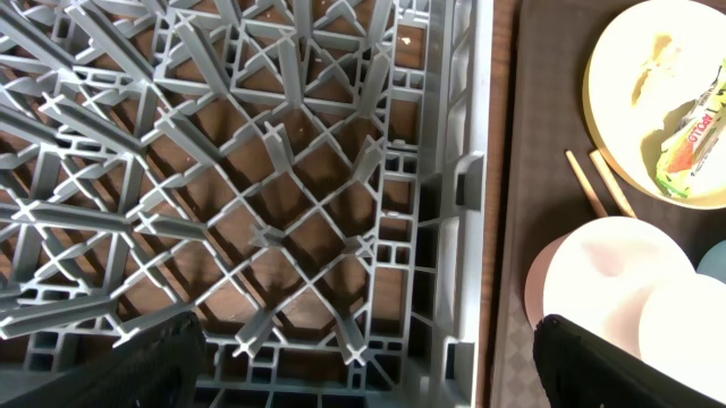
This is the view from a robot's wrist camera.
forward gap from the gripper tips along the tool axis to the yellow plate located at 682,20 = 11.5 inches
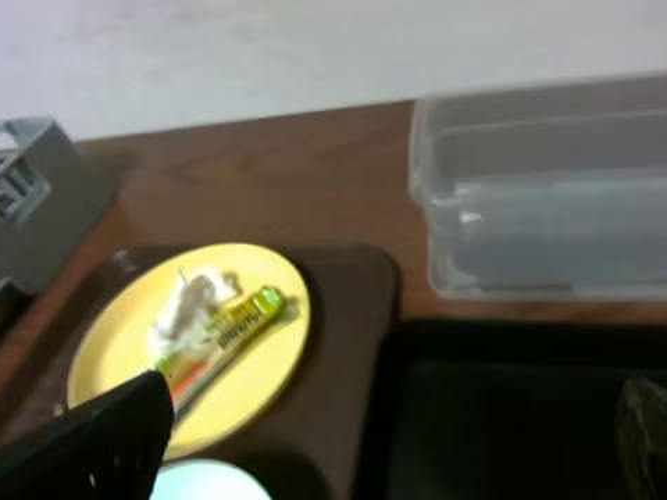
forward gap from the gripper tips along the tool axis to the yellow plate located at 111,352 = 8.5 inches
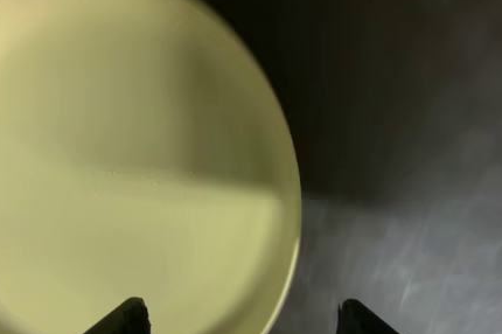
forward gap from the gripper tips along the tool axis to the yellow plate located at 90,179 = 3.8 inches
